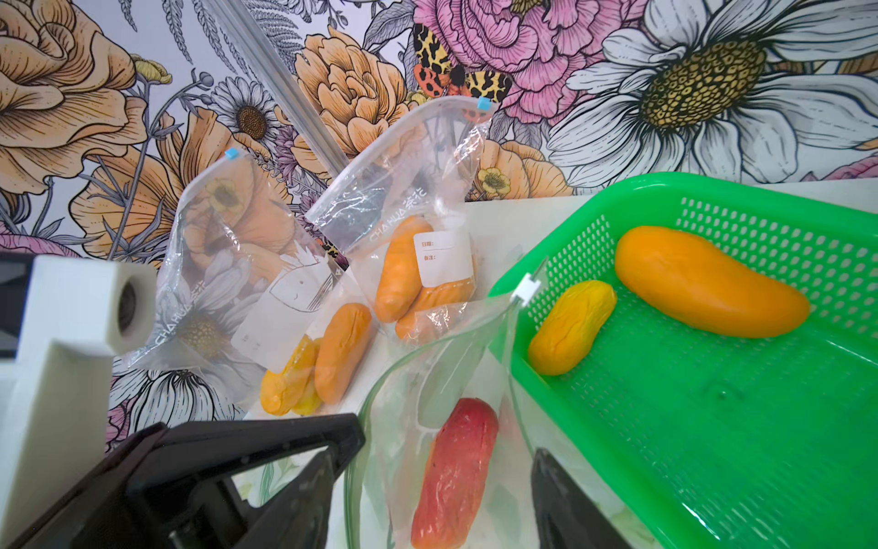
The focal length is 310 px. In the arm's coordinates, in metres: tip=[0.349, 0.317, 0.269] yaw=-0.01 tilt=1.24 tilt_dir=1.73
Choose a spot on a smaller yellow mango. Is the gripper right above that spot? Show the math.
Smaller yellow mango: at (562, 341)
Going straight down, the gripper lands at: (565, 542)
Offset right in the picture ~ 0.045 m
Offset up in the picture ~ 0.150 m
Picture right, in the arm's axes = (cos(yaw), sin(yaw)) = (cos(-0.01), sin(-0.01)) = (1.000, -0.010)
Picture up, in the arm's axes = (-sin(yaw), cos(yaw)) = (0.010, 1.000)
Move = offset right * picture right + offset up * picture up = 0.045 * (1.000, -0.010) + 0.150 * (0.010, 1.000) = (0.046, 0.150) m
Target = tip + move = (0.349, 0.317) + (0.046, 0.150) = (0.395, 0.467) m
Length of the move = sqrt(0.046**2 + 0.150**2) = 0.157 m
Lined up (within 0.02 m)? 0.157 >= 0.02, so no
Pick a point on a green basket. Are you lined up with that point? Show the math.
Green basket: at (727, 431)
Going straight down, the gripper lands at: (565, 542)
Offset right in the picture ~ 0.148 m
Offset up in the picture ~ 0.064 m
Picture right, in the arm's axes = (cos(yaw), sin(yaw)) = (cos(-0.01), sin(-0.01)) = (1.000, -0.010)
Picture up, in the arm's axes = (-sin(yaw), cos(yaw)) = (0.010, 1.000)
Move = offset right * picture right + offset up * picture up = 0.148 * (1.000, -0.010) + 0.064 * (0.010, 1.000) = (0.149, 0.063) m
Target = tip + move = (0.349, 0.317) + (0.149, 0.063) = (0.498, 0.380) m
Length of the move = sqrt(0.149**2 + 0.063**2) = 0.162 m
Lined up (within 0.02 m)? 0.162 >= 0.02, so no
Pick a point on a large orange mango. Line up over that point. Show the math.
Large orange mango: at (672, 267)
Going straight down, the gripper lands at: (565, 542)
Offset right in the picture ~ 0.158 m
Offset up in the picture ~ 0.184 m
Picture right, in the arm's axes = (cos(yaw), sin(yaw)) = (cos(-0.01), sin(-0.01)) = (1.000, -0.010)
Picture up, in the arm's axes = (-sin(yaw), cos(yaw)) = (0.010, 1.000)
Move = offset right * picture right + offset up * picture up = 0.158 * (1.000, -0.010) + 0.184 * (0.010, 1.000) = (0.160, 0.182) m
Target = tip + move = (0.349, 0.317) + (0.160, 0.182) = (0.509, 0.499) m
Length of the move = sqrt(0.160**2 + 0.182**2) = 0.242 m
Lined up to begin with (within 0.02 m)? 0.242 >= 0.02, so no
